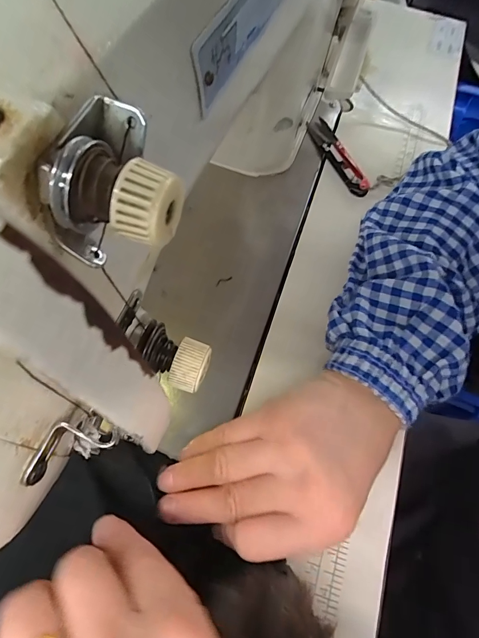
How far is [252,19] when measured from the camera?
13.9cm

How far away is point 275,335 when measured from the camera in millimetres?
291

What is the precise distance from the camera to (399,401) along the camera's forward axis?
220mm

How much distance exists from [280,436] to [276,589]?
0.071 m

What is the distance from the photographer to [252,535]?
0.623 feet

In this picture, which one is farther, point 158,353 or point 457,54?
point 457,54

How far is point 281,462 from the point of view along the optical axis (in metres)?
0.195

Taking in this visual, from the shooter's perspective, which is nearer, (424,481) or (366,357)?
(366,357)

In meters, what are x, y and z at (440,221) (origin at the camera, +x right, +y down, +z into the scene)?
(0.140, -0.068, 0.266)

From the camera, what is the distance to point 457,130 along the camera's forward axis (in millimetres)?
580

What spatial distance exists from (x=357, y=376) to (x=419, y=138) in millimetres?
305

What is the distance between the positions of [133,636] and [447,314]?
0.716 feet

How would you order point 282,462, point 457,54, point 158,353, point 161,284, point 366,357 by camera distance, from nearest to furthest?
1. point 158,353
2. point 282,462
3. point 366,357
4. point 161,284
5. point 457,54

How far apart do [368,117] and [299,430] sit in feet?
1.177

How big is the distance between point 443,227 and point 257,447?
196mm

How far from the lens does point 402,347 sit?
23.1 centimetres

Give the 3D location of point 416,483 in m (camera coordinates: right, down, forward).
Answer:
(0.185, 0.172, 0.400)

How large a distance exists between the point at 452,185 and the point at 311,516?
0.784 feet

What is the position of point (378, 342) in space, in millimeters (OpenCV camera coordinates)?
(84, 14, 231)

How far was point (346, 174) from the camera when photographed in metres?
0.368

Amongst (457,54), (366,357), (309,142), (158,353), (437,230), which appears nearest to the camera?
(158,353)

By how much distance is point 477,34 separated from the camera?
0.595 m

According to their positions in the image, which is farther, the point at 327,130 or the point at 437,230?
the point at 327,130
